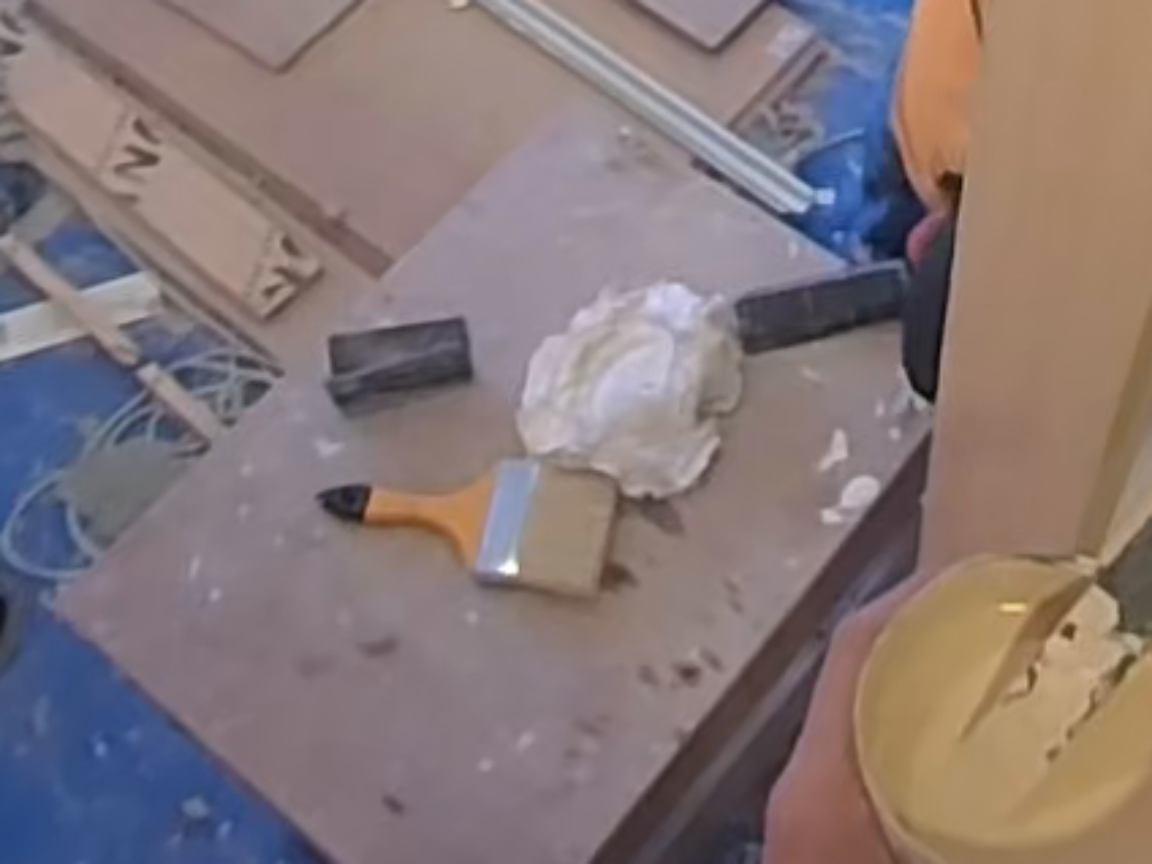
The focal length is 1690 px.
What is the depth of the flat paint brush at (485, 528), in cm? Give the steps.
Opposite edges: (320, 492), (613, 536)
True size across the line of sight ≈ 23.3 cm
Apparent size = √((613 - 320)² + (536 - 492)²) = 296 px
Depth = focal length × true size / apparent size = 1690 × 23.3 / 296 = 133.0 cm
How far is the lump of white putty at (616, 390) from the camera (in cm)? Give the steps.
Opposite edges: (518, 395), (742, 395)
True size across the line of sight ≈ 18.5 cm
Apparent size = 742 - 518 = 224 px
Depth = focal length × true size / apparent size = 1690 × 18.5 / 224 = 139.6 cm
